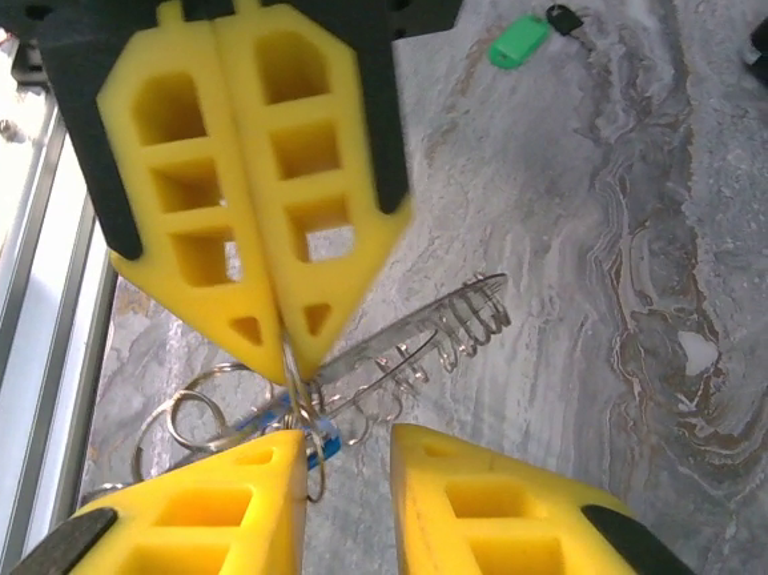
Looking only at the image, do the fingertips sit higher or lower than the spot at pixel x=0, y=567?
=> Higher.
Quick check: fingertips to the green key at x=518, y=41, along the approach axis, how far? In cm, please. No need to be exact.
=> 28 cm.
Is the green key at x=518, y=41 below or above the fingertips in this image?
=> Above.
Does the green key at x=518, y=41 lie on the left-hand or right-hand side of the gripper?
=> Right.
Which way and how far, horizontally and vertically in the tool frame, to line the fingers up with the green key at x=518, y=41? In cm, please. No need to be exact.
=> Right 11 cm; up 6 cm.
